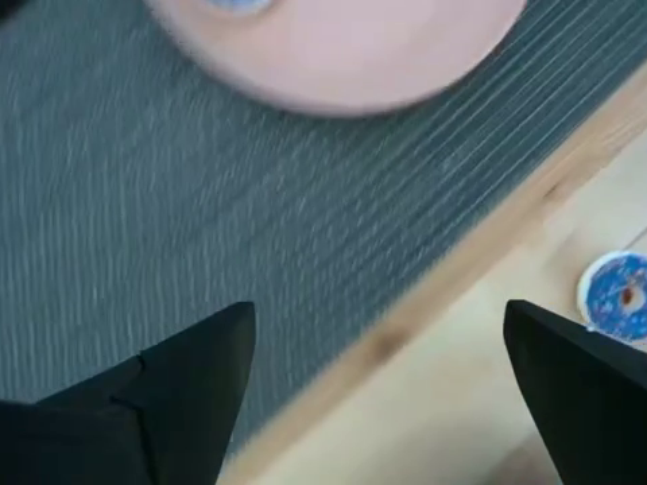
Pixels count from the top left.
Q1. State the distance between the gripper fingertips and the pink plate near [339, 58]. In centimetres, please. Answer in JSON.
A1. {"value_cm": 15.9}

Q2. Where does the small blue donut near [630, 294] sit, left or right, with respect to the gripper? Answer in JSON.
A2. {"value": "right"}

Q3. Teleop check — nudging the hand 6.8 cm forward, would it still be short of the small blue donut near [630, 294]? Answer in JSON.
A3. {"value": true}

